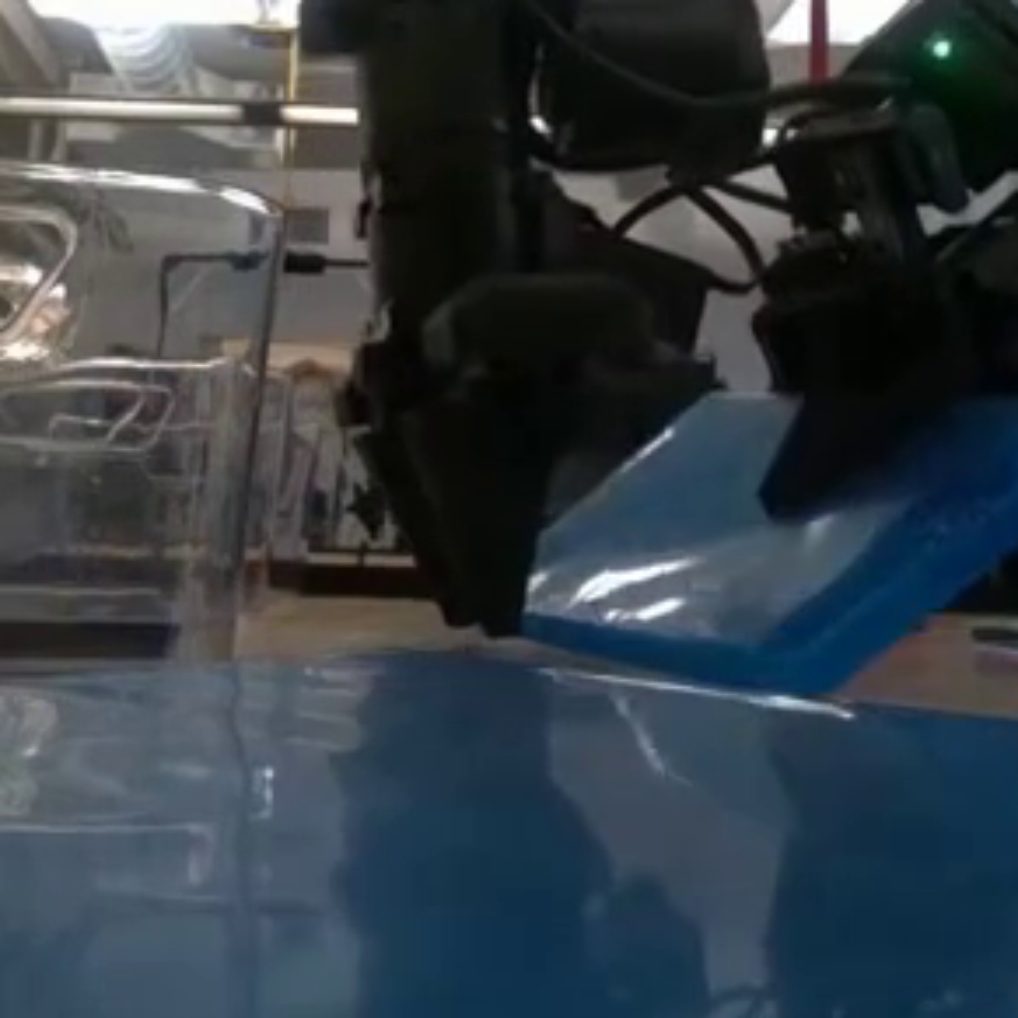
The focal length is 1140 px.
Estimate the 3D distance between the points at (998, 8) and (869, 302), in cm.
15.4
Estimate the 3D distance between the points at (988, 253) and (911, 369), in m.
0.066
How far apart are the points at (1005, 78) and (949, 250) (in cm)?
7.1
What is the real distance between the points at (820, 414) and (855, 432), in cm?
1.6
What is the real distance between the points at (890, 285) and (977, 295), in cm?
2.5
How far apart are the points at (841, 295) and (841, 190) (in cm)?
3.7
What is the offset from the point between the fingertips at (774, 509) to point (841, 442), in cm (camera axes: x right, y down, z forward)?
1.7, -2.1, -0.8
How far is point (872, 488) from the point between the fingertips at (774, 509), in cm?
3.1
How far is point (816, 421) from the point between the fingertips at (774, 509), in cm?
3.1
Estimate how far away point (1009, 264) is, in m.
0.374
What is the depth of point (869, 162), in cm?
35.5
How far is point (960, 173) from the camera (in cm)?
33.5
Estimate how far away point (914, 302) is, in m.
0.350
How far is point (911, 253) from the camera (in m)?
0.367
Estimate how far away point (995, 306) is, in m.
0.365
